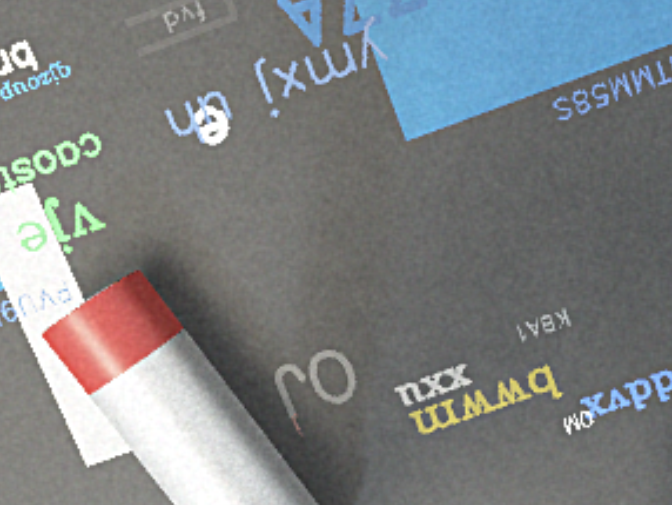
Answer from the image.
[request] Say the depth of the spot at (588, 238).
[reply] 17cm
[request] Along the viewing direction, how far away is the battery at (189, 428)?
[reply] 16cm
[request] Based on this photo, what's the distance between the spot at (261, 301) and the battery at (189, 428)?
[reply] 3cm
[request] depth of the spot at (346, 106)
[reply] 17cm
